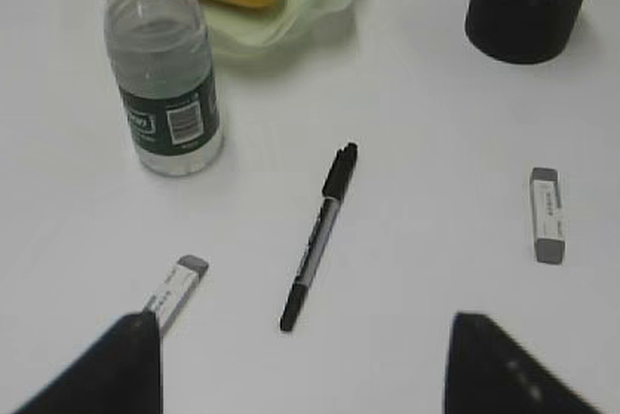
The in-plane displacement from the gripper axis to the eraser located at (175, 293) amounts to 0.07 meters to the left and 0.14 meters down.
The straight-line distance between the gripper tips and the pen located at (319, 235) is 0.32 meters.
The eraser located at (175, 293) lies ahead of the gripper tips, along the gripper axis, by 0.26 meters.
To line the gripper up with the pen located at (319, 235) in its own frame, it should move 0.02 meters to the right and 0.12 meters down.
